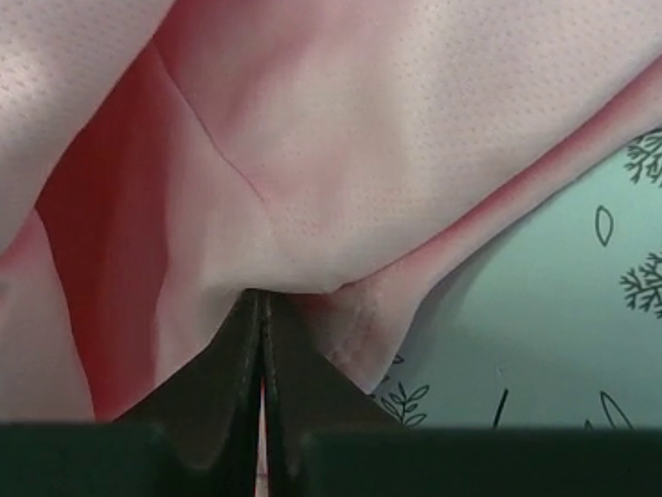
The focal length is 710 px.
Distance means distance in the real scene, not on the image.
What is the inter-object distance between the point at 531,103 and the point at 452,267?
33 millimetres

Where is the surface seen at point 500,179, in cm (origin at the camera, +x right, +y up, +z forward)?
(2.6, 1.1, 10.9)

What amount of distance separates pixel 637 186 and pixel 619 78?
1.7 cm

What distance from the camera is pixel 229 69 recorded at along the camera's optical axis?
0.129m

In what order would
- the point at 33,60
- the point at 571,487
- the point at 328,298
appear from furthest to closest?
the point at 328,298
the point at 33,60
the point at 571,487

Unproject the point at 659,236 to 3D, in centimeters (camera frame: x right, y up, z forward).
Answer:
(4.6, 0.2, 10.3)

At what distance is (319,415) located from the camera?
84 mm

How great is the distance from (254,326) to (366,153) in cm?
3.5

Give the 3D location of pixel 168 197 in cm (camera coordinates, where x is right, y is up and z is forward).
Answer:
(-3.4, 1.1, 14.3)

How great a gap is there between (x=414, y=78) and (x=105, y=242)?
0.083m

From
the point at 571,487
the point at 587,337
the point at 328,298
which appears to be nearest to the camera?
the point at 571,487

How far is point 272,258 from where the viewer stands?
5.03 inches

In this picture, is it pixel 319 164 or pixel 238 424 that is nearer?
pixel 238 424

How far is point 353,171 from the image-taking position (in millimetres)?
117

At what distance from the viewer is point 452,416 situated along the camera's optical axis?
0.127 meters

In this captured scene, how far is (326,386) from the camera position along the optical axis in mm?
94

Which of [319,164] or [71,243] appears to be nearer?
[319,164]

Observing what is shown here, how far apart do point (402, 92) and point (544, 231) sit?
0.031m

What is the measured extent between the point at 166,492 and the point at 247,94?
10.0cm

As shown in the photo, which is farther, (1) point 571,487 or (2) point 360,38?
(2) point 360,38

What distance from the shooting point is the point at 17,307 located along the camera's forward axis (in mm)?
100

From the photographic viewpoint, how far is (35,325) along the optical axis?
10.6 centimetres

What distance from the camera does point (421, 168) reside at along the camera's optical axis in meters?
0.109
